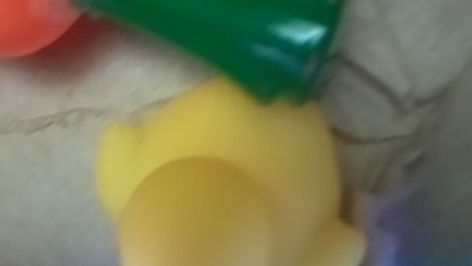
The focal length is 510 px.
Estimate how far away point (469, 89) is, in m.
0.071
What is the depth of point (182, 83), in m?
0.077
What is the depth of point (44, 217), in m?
0.081
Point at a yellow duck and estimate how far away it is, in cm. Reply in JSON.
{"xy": [221, 190], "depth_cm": 5.6}
